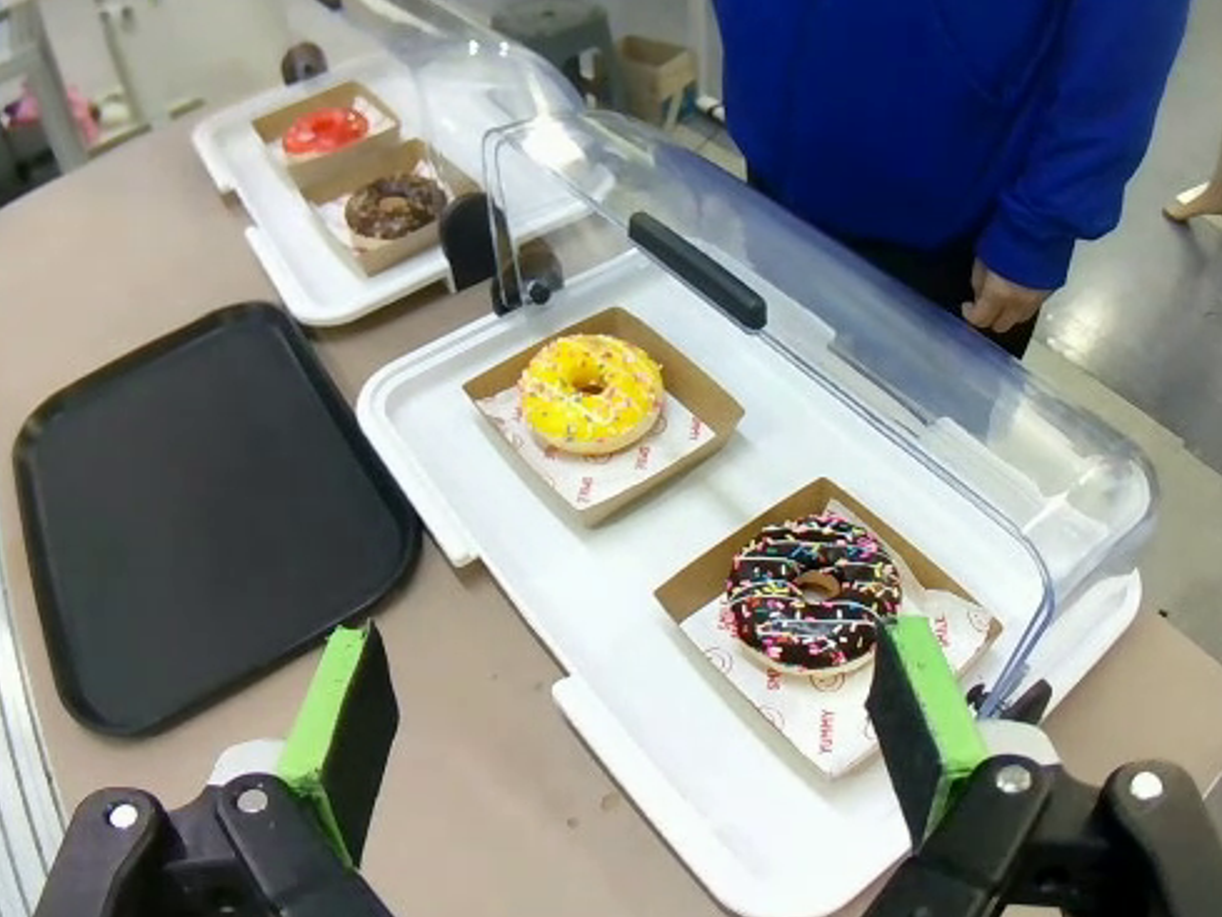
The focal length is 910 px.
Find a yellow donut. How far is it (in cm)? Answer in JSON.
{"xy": [591, 388], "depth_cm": 59.6}
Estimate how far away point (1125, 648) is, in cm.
46.7
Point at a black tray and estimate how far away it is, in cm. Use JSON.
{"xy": [213, 510], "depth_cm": 55.2}
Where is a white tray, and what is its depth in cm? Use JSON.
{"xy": [728, 793], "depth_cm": 41.7}
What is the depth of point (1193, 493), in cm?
142.5
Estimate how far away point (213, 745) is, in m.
0.429
